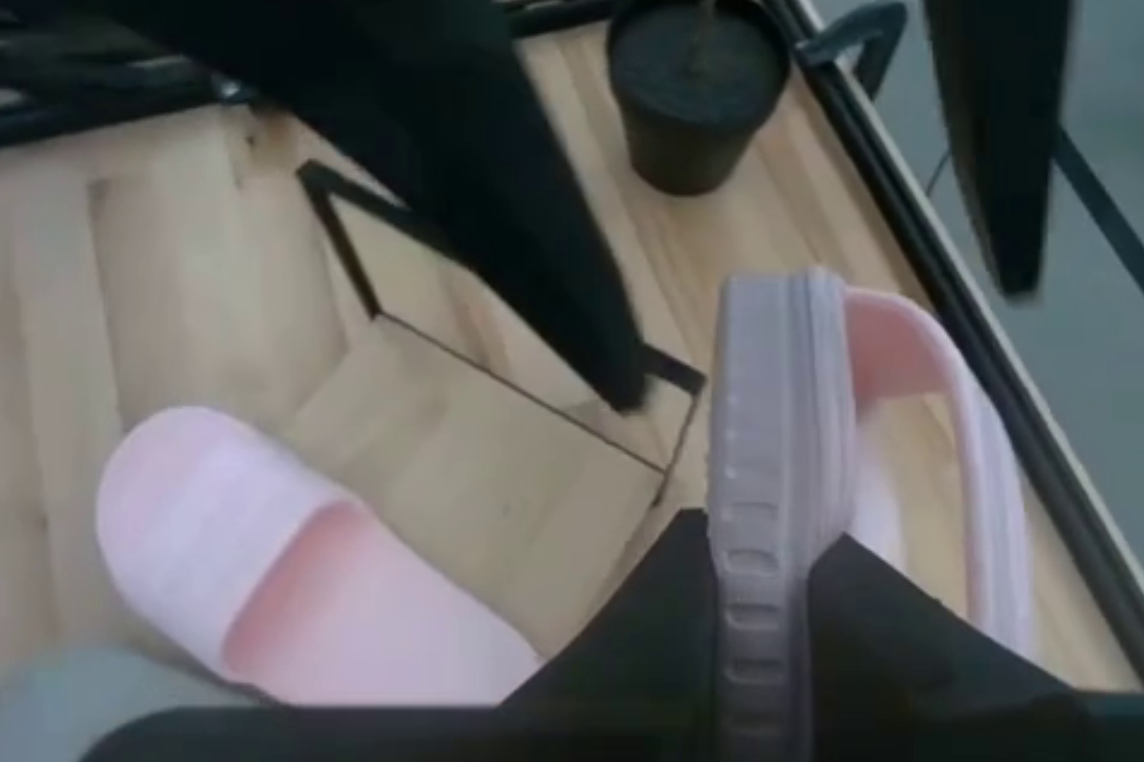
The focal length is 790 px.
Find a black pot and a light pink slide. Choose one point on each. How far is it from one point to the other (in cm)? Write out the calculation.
Black pot: pixel (695, 94), depth ≈ 48.8 cm
Light pink slide: pixel (258, 563), depth ≈ 34.7 cm
Difference across the image ≈ 33.1 cm
Depth difference = 48.8 - 34.7 = 14.1 cm
Distance = sqrt(difference across the image^2 + depth difference^2) = sqrt(33.1^2 + 14.1^2) = 36.0 cm
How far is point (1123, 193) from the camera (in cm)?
173.5
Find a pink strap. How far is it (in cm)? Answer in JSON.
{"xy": [909, 361], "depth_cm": 12.8}
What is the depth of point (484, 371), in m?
0.46
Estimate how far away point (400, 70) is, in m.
0.09
